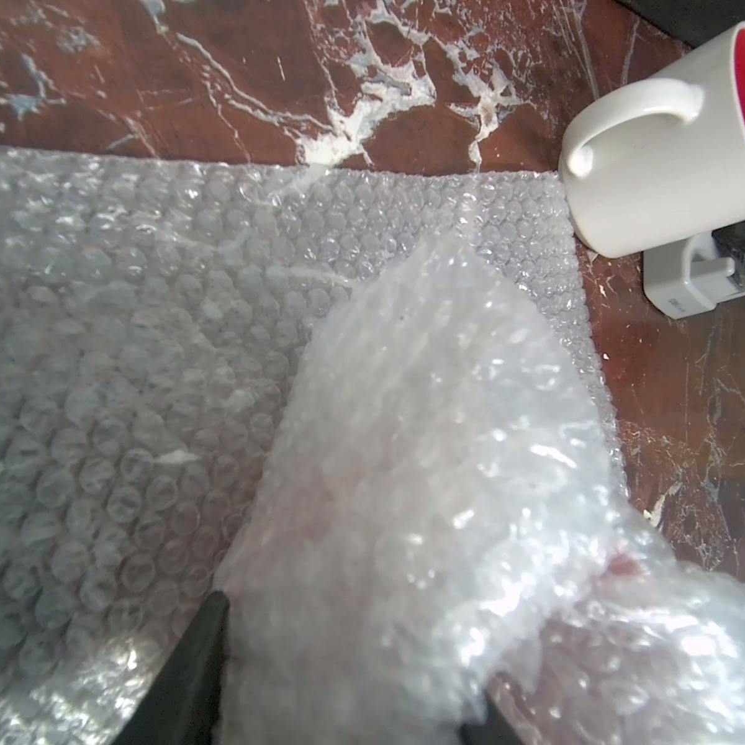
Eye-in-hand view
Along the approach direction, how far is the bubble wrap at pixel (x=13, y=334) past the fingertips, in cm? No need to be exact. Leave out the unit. 4
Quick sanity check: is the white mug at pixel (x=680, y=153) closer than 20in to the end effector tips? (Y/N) Y
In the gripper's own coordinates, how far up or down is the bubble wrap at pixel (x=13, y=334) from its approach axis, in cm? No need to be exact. 4 up
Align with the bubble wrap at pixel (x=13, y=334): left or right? left
